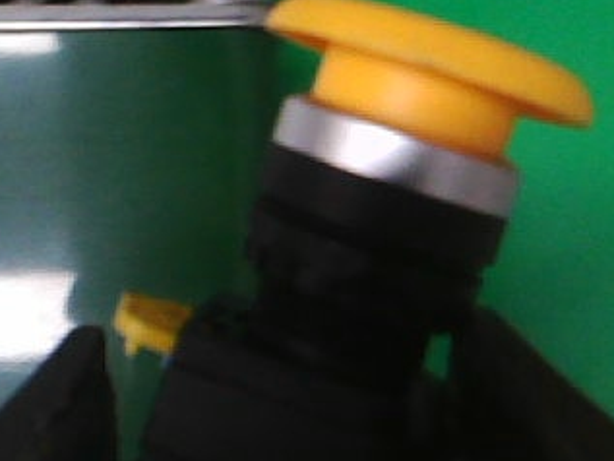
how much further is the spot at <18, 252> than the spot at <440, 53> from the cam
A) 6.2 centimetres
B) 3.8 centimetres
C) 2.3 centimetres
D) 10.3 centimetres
D) 10.3 centimetres
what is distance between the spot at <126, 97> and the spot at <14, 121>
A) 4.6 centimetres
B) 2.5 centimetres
B) 2.5 centimetres
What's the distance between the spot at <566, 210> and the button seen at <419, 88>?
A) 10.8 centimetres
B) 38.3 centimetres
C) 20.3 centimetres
C) 20.3 centimetres
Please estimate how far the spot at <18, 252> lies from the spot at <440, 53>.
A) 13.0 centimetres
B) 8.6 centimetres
A) 13.0 centimetres
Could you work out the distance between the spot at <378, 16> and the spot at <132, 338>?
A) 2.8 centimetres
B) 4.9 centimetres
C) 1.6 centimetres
B) 4.9 centimetres
